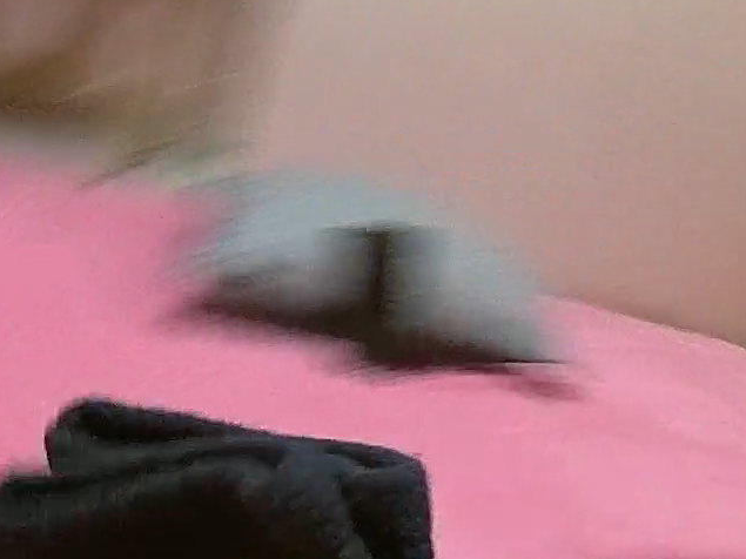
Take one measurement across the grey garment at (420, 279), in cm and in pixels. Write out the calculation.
Real size ~ 33.9 cm
Edges: (219, 225), (540, 311)
Size in pixels = sqrt((540 - 219)**2 + (311 - 225)**2) = 332 px
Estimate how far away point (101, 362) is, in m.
0.657
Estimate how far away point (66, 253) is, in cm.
86.8
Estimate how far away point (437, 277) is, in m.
0.859
